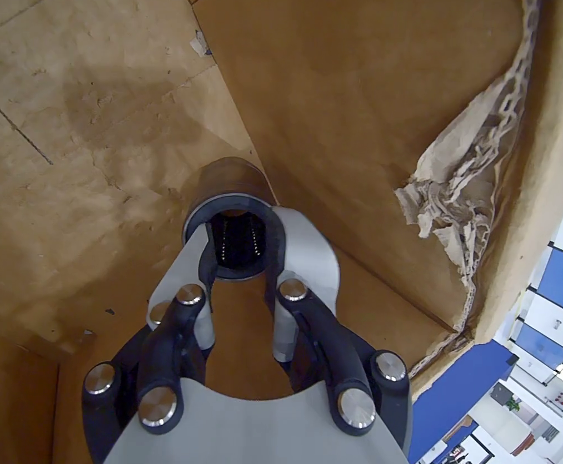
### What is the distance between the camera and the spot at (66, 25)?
5 inches

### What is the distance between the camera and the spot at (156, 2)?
5 inches

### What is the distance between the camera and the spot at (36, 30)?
4 inches

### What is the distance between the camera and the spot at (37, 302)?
7 inches

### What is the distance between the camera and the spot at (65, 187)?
6 inches

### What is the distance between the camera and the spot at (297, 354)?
3 inches

